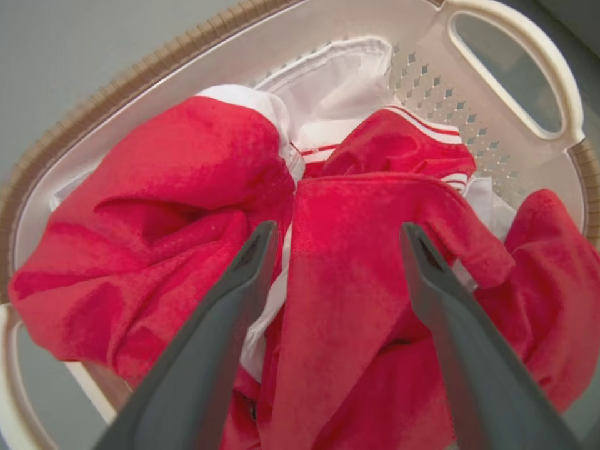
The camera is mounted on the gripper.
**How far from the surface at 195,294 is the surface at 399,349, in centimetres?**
9

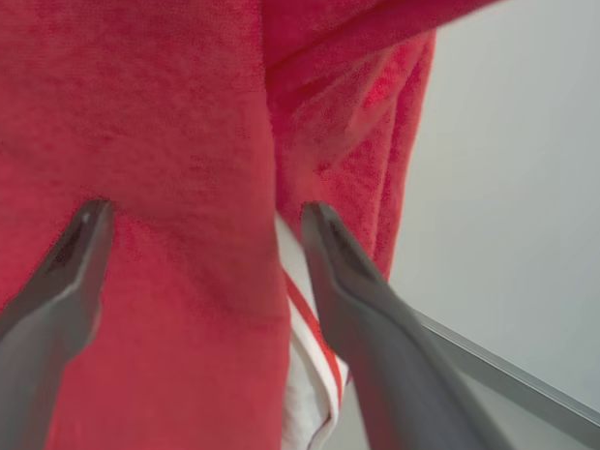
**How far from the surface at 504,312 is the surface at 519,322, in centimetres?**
2

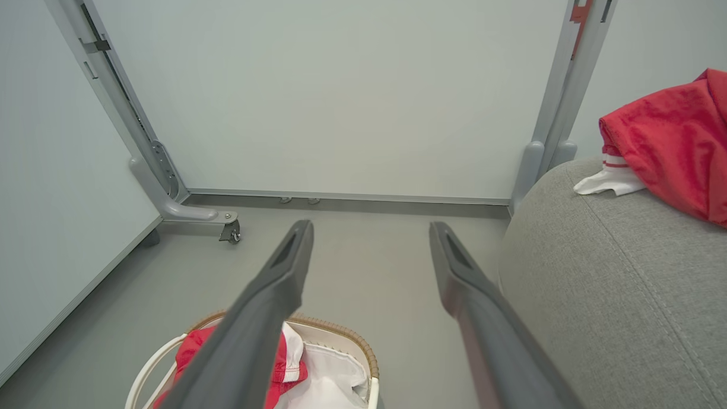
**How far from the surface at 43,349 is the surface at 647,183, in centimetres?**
106

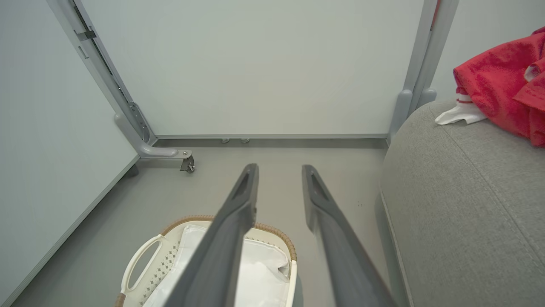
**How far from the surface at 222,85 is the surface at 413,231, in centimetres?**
65

